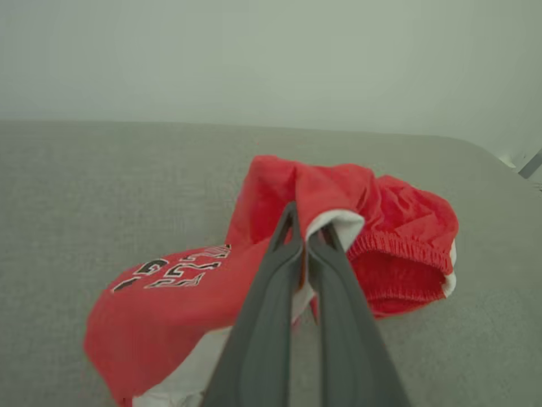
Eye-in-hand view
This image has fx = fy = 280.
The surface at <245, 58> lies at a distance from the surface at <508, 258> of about 17 inches.
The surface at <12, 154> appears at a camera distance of 10 inches.
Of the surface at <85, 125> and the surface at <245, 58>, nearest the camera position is the surface at <85, 125>.
